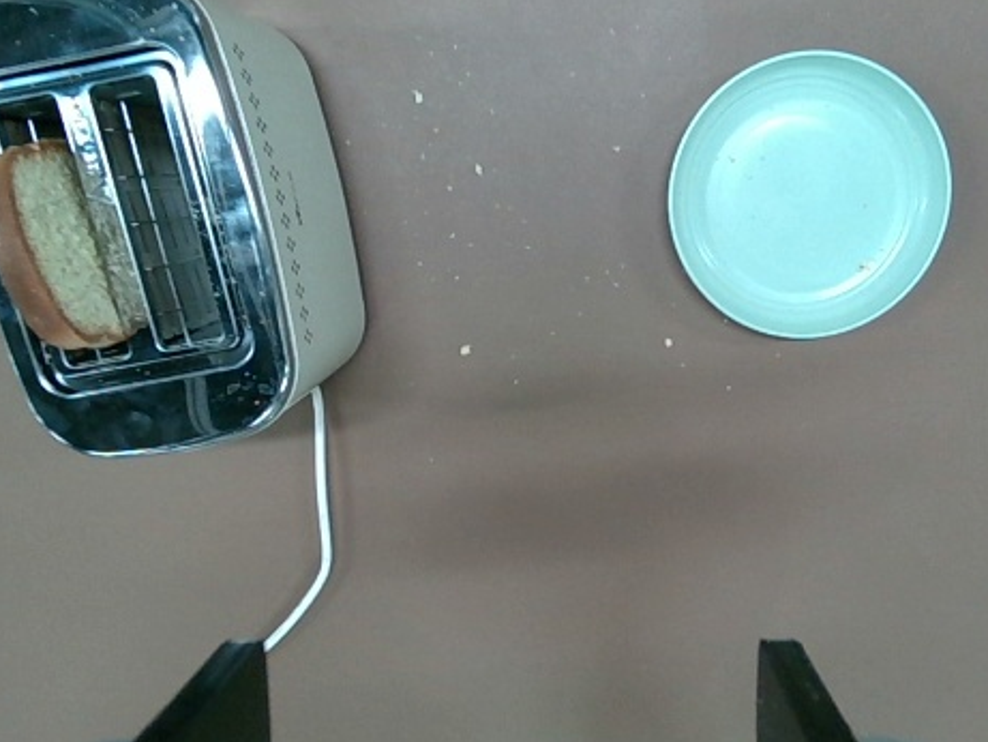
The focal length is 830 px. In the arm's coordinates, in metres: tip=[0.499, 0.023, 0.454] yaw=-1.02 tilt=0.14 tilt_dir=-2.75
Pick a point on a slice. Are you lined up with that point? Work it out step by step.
Slice: pixel (58, 247)
Where the gripper would land: (567, 289)
Error right in the image ≈ -0.240 m
Error up in the image ≈ 0.058 m
Image right, in the arm's axes = (cos(yaw), sin(yaw)) = (cos(-1.02), sin(-1.02)) = (0.523, -0.852)
Image up, in the arm's axes = (-sin(yaw), cos(yaw)) = (0.852, 0.523)
Move = error right * image right + error up * image up = -0.240 * (0.523, -0.852) + 0.058 * (0.852, 0.523) = (-0.076, 0.235) m
Goal = tip + move = (0.499, 0.023) + (-0.076, 0.235) = (0.423, 0.258) m
Distance to move = sqrt((-0.076)^2 + 0.235^2) = 0.247 m
Lined up (within 0.02 m)? 0.247 >= 0.02, so no
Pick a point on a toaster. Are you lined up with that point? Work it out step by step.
Toaster: pixel (183, 104)
Where the gripper would land: (567, 289)
Error right in the image ≈ -0.186 m
Error up in the image ≈ 0.126 m
Image right, in the arm's axes = (cos(yaw), sin(yaw)) = (cos(-1.02), sin(-1.02)) = (0.523, -0.852)
Image up, in the arm's axes = (-sin(yaw), cos(yaw)) = (0.852, 0.523)
Move = error right * image right + error up * image up = -0.186 * (0.523, -0.852) + 0.126 * (0.852, 0.523) = (0.010, 0.224) m
Goal = tip + move = (0.499, 0.023) + (0.010, 0.224) = (0.509, 0.247) m
Distance to move = sqrt(0.010^2 + 0.224^2) = 0.224 m
Lined up (within 0.02 m)? 0.224 >= 0.02, so no
